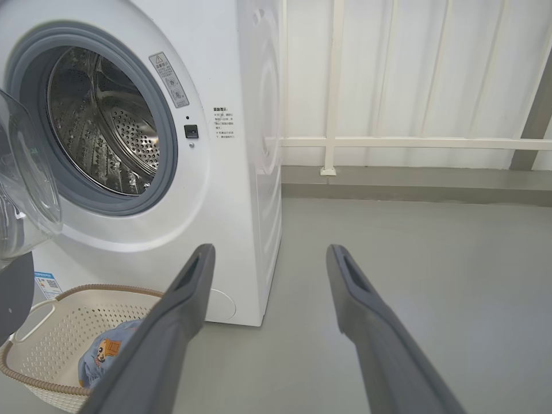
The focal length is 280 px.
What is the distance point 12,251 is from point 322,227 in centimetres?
88.7

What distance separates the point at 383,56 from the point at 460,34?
27.9 centimetres

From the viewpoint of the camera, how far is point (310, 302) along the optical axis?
0.733 metres

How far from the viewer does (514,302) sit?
71.8 cm

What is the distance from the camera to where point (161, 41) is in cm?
39.6

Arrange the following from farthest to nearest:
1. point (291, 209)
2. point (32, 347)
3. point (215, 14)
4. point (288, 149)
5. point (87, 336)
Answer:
point (288, 149)
point (291, 209)
point (87, 336)
point (32, 347)
point (215, 14)

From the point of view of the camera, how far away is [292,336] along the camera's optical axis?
641mm

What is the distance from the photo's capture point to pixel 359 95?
4.002 ft

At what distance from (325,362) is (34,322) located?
0.583 metres

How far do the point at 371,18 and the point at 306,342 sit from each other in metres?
1.152

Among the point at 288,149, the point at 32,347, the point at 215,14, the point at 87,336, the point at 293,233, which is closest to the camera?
the point at 215,14

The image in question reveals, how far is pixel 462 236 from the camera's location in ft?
3.283

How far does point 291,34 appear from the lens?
3.718ft

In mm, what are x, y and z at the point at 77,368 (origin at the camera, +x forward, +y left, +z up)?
(570, 422, -345)

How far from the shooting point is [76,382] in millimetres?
545

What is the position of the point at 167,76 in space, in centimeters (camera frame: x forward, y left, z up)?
(42.0, 16.4, 19.8)

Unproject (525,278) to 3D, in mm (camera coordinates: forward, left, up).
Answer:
(793, -683, -196)

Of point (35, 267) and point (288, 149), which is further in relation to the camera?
point (288, 149)

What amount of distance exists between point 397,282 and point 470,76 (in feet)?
2.953

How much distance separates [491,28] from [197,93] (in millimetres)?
1209

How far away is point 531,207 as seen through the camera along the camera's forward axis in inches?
45.75

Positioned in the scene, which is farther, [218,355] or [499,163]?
[499,163]
